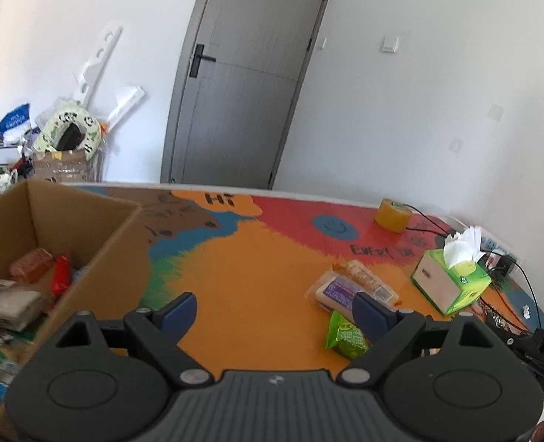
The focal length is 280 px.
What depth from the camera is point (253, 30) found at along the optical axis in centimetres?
150.1

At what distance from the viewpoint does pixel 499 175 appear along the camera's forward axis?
24.62 inches

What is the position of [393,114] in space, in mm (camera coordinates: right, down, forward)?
(523, -468, 1054)

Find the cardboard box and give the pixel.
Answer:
(105, 265)

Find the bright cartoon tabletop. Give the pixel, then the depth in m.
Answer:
(249, 265), 0.348 m

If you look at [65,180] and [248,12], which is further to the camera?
[248,12]

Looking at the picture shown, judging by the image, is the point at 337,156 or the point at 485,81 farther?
the point at 337,156

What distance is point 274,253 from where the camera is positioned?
1.273ft

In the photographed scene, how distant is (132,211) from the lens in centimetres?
20.8

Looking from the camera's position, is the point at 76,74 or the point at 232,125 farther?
the point at 232,125

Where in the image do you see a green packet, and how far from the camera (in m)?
(343, 337), 0.244 m

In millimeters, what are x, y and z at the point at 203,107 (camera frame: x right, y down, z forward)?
(-454, -755, 1680)

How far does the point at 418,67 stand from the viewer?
896 millimetres

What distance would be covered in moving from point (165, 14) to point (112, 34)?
0.347 m

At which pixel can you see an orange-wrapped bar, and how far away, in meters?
(367, 280), 0.339 meters

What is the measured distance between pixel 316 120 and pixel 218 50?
788 mm

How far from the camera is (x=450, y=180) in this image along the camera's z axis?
80.6cm

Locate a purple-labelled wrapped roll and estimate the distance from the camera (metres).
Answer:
[334,293], 0.300 metres

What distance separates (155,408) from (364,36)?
163.1 centimetres

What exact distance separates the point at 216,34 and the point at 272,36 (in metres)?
0.376

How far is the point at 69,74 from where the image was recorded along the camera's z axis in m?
1.189

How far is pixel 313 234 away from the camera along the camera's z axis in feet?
1.518
